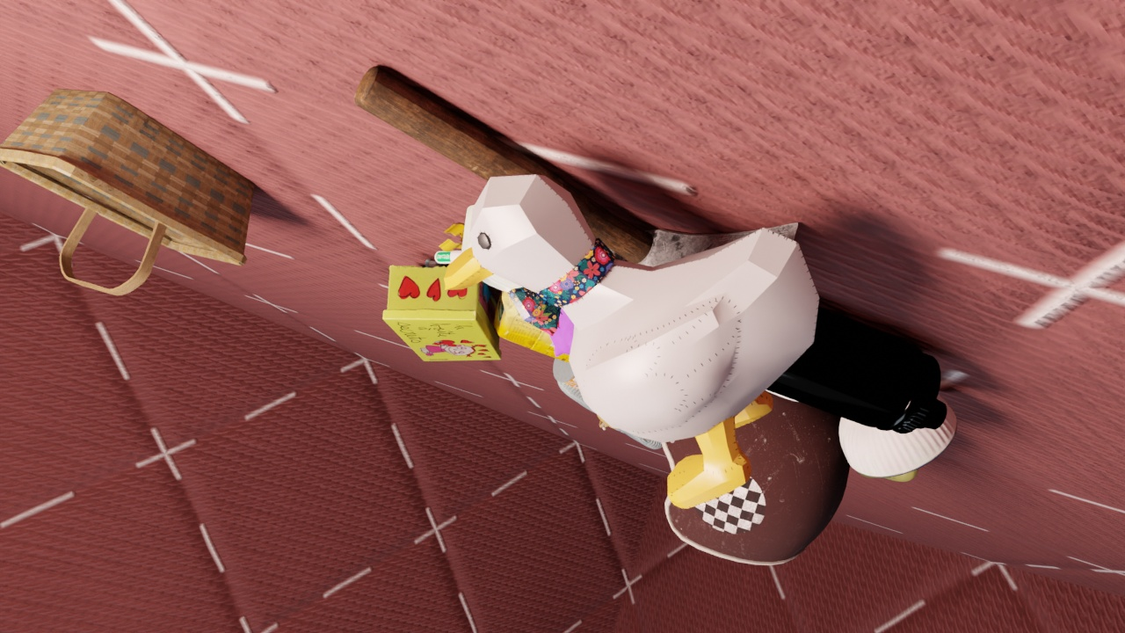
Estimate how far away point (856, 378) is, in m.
0.690
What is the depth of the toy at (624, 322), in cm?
56.1
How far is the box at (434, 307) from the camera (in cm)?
108.9
